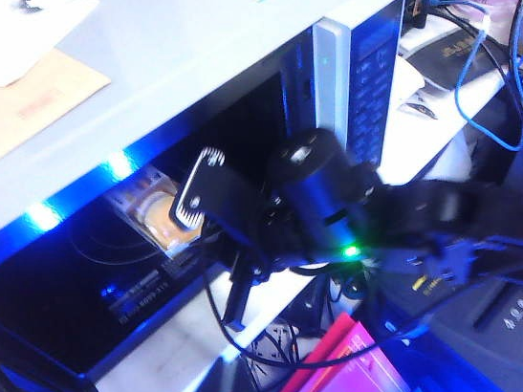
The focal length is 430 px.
Input: Lateral offset direction of the box located at (154,212) relative to the TCP: left or right?
Output: left
Input: What's the distance from my viewpoint to the box located at (154,212)?
Output: 18.4 inches
